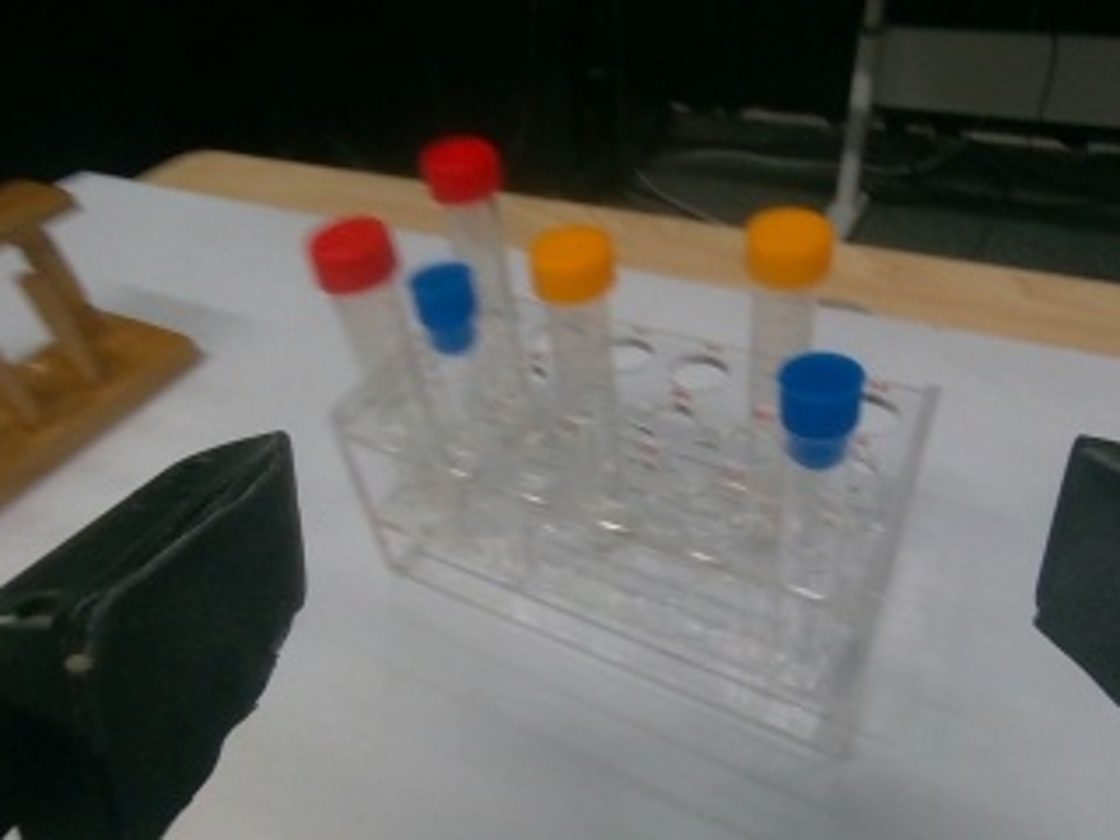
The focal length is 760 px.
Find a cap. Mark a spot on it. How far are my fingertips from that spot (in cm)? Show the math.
Where the fingertips would meet: pixel (650, 463), depth: about 11.2 cm
Cap: pixel (789, 232), depth: about 17.8 cm
Forward = object depth - fingertip depth = 17.8 - 11.2 = 6.6 cm
Right of the fingertips: about 3.8 cm
Down from the fingertips: about -5.0 cm
Distance = sqrt(forward^2 + right^2 + down^2) = sqrt(6.6^2 + 3.8^2 + (-5.0)^2) = 9.1 cm
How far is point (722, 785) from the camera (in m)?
0.202
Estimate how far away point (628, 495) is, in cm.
19.0
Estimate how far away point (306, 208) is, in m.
0.539
